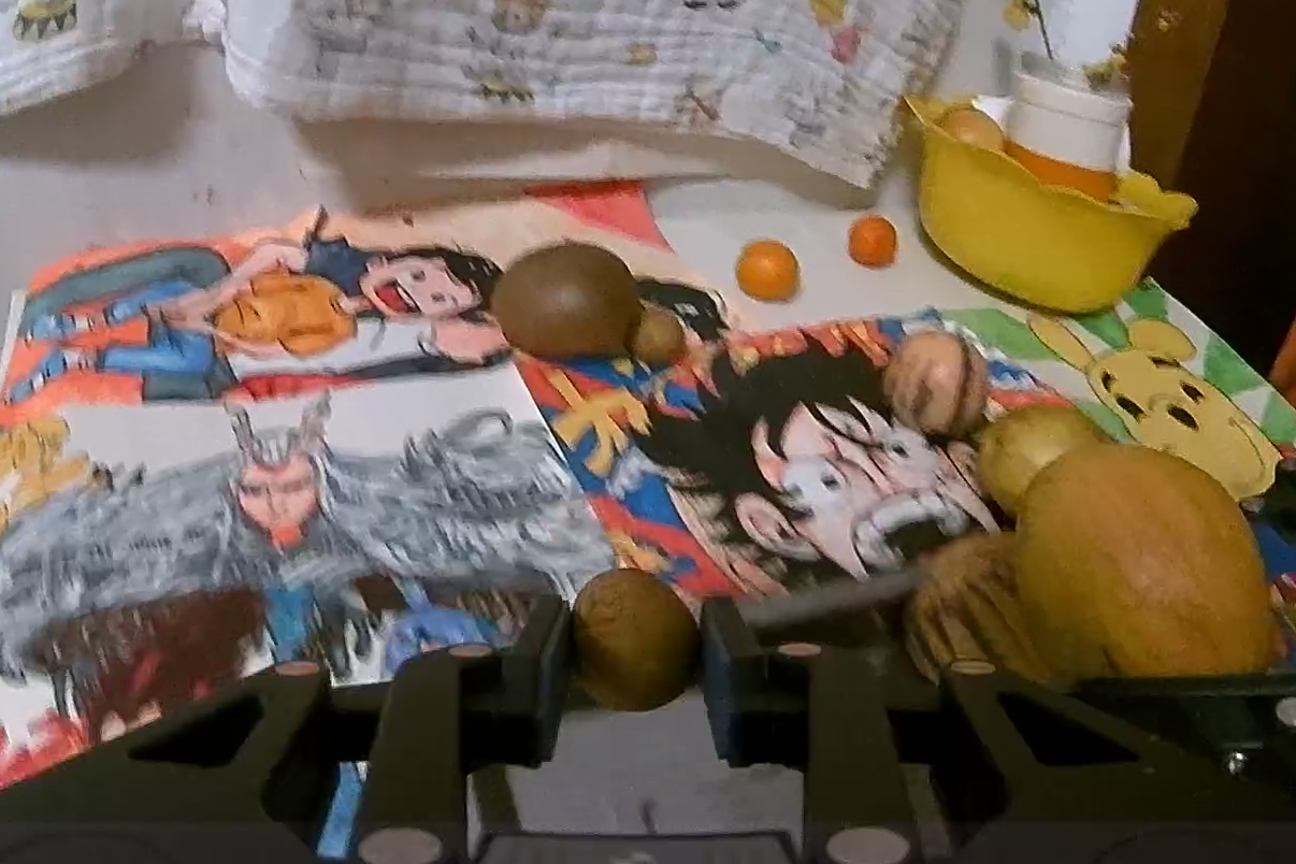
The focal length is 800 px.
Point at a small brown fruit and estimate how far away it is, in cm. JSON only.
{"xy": [635, 636], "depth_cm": 13.4}
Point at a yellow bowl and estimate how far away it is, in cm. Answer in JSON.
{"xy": [1036, 235], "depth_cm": 45.2}
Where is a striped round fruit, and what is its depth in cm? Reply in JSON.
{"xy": [932, 384], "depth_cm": 34.3}
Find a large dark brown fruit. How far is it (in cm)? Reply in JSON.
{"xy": [565, 299], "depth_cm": 35.0}
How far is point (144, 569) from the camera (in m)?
0.224
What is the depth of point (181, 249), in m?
0.387
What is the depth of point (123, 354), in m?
0.312
